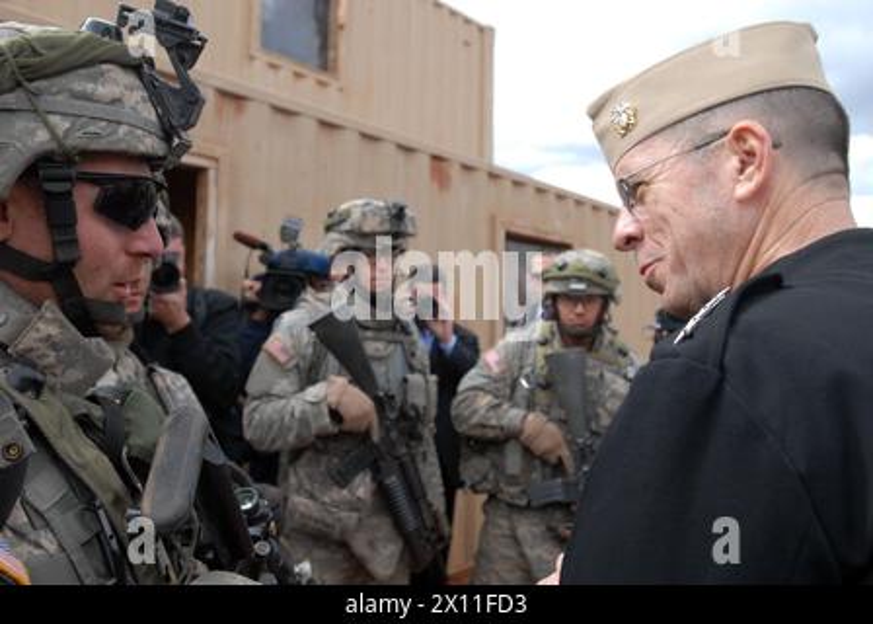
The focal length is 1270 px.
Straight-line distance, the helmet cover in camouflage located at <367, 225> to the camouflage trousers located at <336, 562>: 0.91m.
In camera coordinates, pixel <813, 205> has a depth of 1.64m.
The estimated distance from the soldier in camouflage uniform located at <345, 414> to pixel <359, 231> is 0.60m.
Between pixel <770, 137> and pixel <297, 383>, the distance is 1.75m.
